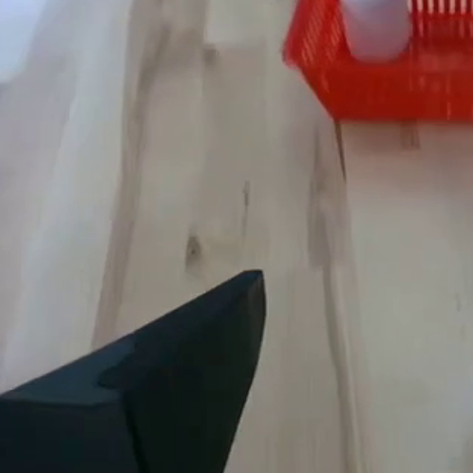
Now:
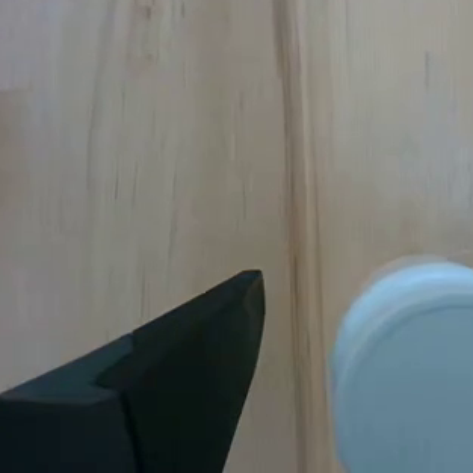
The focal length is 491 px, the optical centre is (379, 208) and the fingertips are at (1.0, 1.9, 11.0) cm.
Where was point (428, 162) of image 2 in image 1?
[432, 411]
